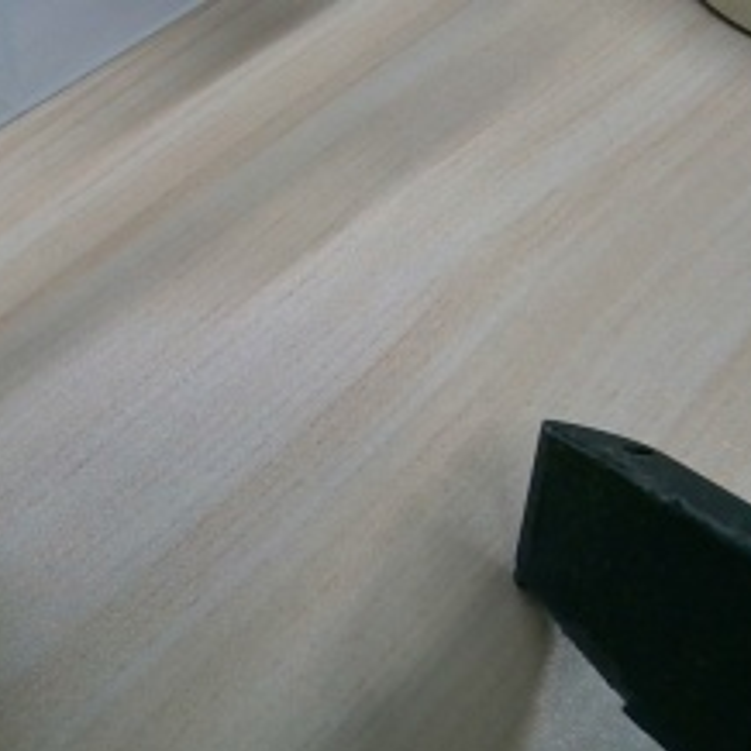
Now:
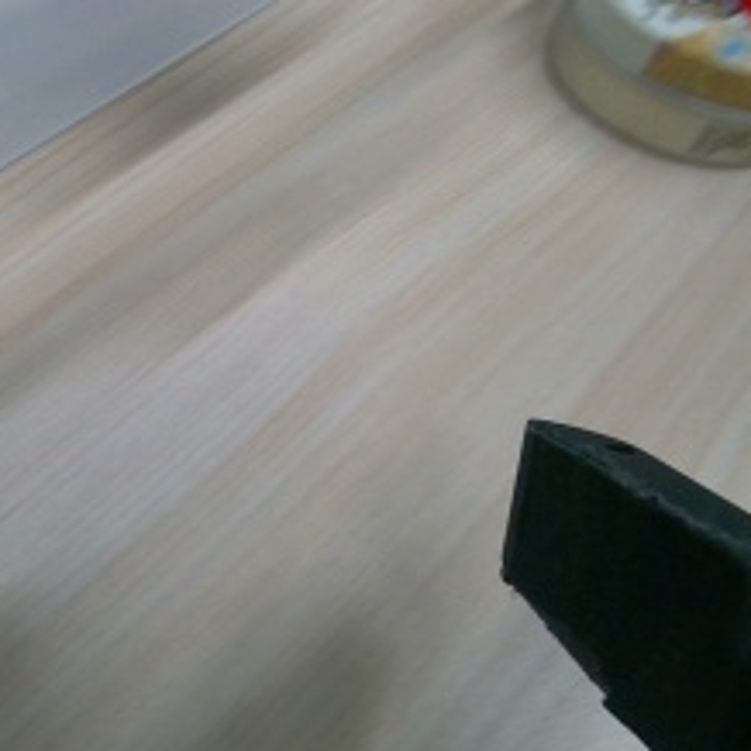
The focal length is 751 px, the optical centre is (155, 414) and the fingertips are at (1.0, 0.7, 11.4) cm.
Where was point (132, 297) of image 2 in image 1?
[213, 226]
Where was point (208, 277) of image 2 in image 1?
[298, 203]
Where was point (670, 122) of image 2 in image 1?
out of view
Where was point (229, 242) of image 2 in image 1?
[320, 165]
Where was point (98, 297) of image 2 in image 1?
[173, 227]
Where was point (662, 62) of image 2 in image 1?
out of view
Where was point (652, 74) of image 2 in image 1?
out of view
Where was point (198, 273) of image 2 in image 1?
[286, 199]
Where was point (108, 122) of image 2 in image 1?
[180, 37]
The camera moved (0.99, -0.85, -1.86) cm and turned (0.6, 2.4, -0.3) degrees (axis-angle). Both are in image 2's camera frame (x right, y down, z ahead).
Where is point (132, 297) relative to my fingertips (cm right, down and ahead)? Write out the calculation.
In image 1: (213, 226)
Lens distortion: small
Corrected for the turn = (213, 226) rotated by (-0.6, -2.4, 0.3) degrees = (182, 235)
Disparity in y = 235 - 297 = -62 px
Pixels from centre = 235 - 414 = -179 px
Depth = (focal length * move down - pixels from centre * move ahead) / disparity = (751 * (-0.85) - (-179) * (-1.86)) / (-62) = (-638.35 - 332.94) / (-62) = -971.29 / (-62) = 15.7 cm
Right of the camera = (x - centre x) * depth / focal length = (132 - 155) * 15.7 / 751 = -0.5 cm
Down from the camera = (y - centre y) * depth / focal length = (297 - 414) * 15.7 / 751 = -2.4 cm
Offset = (right, down, depth) - fingertips = (-0.5, -2.4, 15.7) - (1.0, 0.7, 11.4) = (-1.5, -3.1, 4.3) cm
If I closed now, would that point be between the fingertips? no
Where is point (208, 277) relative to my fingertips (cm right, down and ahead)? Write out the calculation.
In image 1: (298, 203)
Lens distortion: small
Corrected for the turn = (298, 203) rotated by (-0.6, -2.4, 0.3) degrees = (266, 214)
Disparity in y = 214 - 277 = -63 px
Pixels from centre = 214 - 414 = -200 px
Depth = (focal length * move down - pixels from centre * move ahead) / disparity = (751 * (-0.85) - (-200) * (-1.86)) / (-63) = (-638.35 - 372) / (-63) = -1010.35 / (-63) = 16.0 cm
Right of the camera = (x - centre x) * depth / focal length = (208 - 155) * 16.0 / 751 = 1.1 cm
Down from the camera = (y - centre y) * depth / focal length = (277 - 414) * 16.0 / 751 = -2.9 cm
Offset = (right, down, depth) - fingertips = (1.1, -2.9, 16.0) - (1.0, 0.7, 11.4) = (0.1, -3.6, 4.6) cm
If I closed now, would that point be between the fingertips? no
